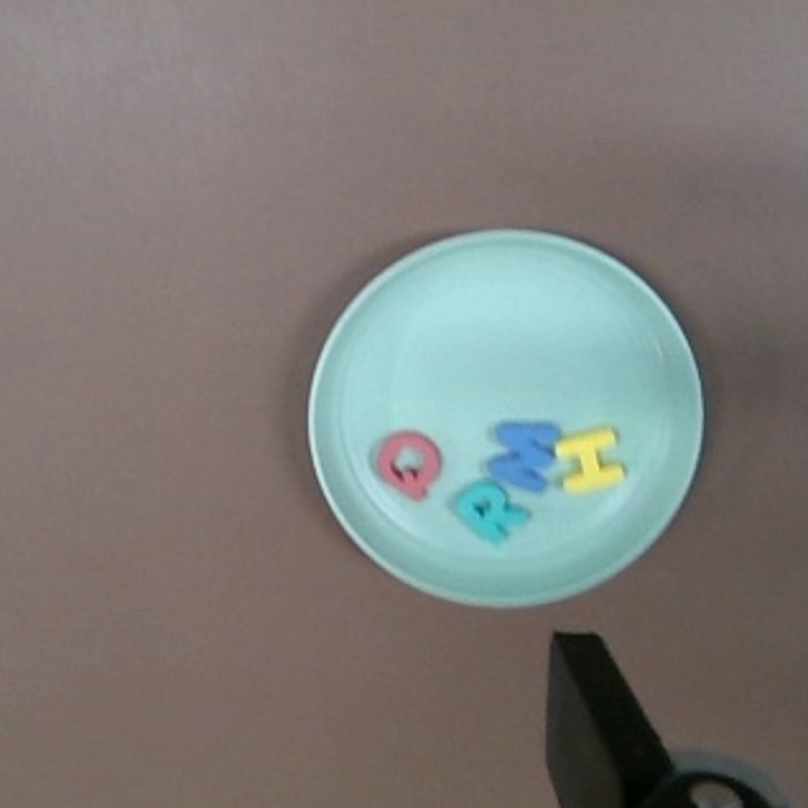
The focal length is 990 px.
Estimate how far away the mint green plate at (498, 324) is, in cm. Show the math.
Actual size ≈ 19.8 cm
Edge pixels: (309, 418), (702, 418)
Apparent size = 702 - 309 = 393 px
Depth = focal length * actual size / apparent size = 990 * 19.8 / 393 = 49.9 cm
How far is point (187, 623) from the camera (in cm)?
56.9
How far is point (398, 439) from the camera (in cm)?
52.7
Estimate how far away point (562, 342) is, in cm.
51.4
